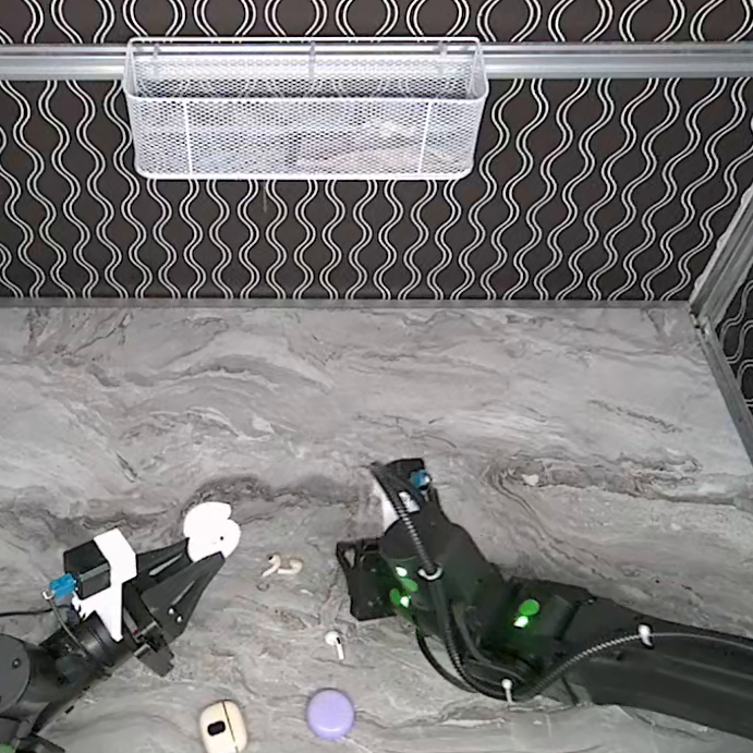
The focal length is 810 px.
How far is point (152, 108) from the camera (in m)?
0.87
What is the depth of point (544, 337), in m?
1.20
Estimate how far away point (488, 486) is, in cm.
103.3
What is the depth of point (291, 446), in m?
1.07
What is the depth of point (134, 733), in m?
0.85
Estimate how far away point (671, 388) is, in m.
1.13
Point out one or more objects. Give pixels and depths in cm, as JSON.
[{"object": "white wire mesh basket", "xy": [280, 109], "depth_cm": 103.9}, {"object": "beige charging case", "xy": [226, 716], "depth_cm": 83.1}, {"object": "purple round charging case", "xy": [330, 713], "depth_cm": 84.0}]
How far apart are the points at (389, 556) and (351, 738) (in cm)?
31.2
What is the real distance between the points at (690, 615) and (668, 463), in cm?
21.0
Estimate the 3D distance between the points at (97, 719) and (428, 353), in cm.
65.4
